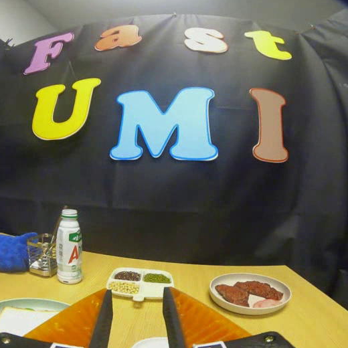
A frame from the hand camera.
Looking at this photo, what's the depth of the meat plate at column 249, row 292, in m? Reply in plain English.
Answer:
The meat plate at column 249, row 292 sits 0.421 meters from the camera.
0.4 meters: is point column 158, row 115 farther than that from the camera?
Answer:
Yes
Compute the depth of point column 114, row 181 in camera coordinates. [m] Reply in plain English.
Answer:
Along the camera's viewing axis, point column 114, row 181 is 0.688 meters out.
Compute the depth of the divided dish at column 138, row 282 in camera coordinates. [m] Reply in plain English.
Answer:
Seen from the camera, the divided dish at column 138, row 282 lies at a depth of 0.450 meters.
Is point column 311, row 254 less than 0.3 meters away from where the picture was taken?
Answer:
No
what depth is the bottle at column 68, row 247 at
[m] Reply in plain English.
Answer:
The camera sees the bottle at column 68, row 247 at a depth of 0.418 meters.
